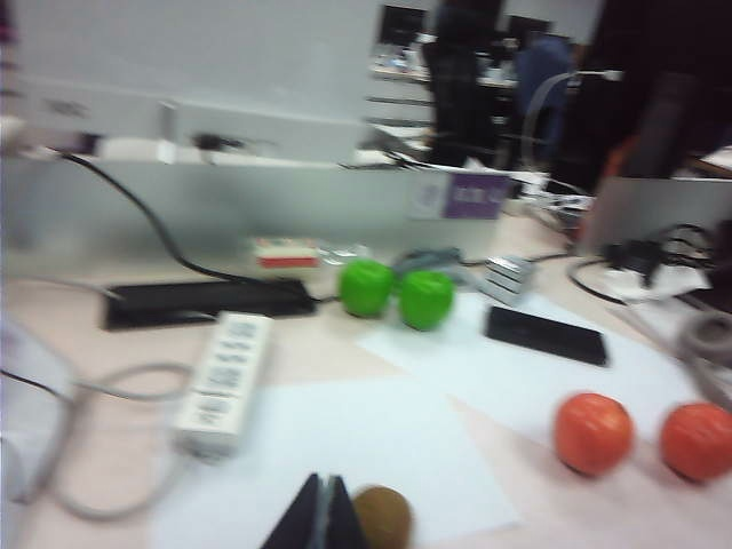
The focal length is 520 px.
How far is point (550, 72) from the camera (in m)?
3.607
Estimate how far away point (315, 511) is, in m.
0.085
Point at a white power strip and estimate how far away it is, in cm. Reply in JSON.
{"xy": [212, 416], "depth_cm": 46.1}
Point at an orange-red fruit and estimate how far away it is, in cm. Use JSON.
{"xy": [593, 426], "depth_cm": 48.0}
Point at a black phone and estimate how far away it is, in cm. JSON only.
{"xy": [511, 326], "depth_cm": 73.3}
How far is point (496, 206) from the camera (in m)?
0.908
